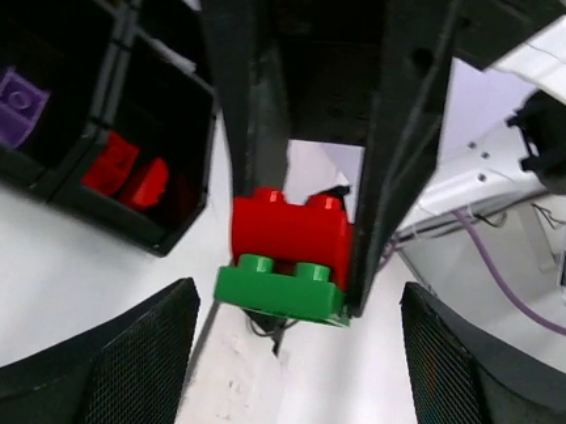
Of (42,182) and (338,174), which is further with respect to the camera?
(338,174)

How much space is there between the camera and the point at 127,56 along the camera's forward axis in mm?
463

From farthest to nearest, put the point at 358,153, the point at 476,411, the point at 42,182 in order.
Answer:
the point at 358,153, the point at 42,182, the point at 476,411

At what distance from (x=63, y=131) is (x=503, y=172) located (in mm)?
385

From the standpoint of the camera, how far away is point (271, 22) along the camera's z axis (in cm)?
17.3

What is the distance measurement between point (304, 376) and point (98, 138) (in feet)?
1.315

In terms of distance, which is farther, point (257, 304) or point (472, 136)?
point (472, 136)

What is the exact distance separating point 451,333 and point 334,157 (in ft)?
2.649

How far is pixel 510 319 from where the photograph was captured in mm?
1185

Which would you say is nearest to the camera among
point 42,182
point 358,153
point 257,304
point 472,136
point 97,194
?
point 257,304

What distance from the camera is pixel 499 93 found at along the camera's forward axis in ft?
2.448

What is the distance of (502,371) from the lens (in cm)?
8.0

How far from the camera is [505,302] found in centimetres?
114.9

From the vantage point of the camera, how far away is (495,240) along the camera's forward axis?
103.2 cm

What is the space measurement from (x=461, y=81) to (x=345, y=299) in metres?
0.686

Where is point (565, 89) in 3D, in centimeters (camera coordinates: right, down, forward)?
(20.1, -8.7, 35.3)

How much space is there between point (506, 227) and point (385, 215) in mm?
927

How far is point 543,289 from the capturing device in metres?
1.091

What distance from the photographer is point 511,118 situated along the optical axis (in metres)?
0.468

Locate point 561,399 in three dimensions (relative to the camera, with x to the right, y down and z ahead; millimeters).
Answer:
(37, 25, 65)

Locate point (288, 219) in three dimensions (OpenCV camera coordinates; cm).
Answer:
(0.2, 0.2, 13.7)

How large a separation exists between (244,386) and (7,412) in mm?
511

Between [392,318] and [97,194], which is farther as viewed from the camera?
[392,318]
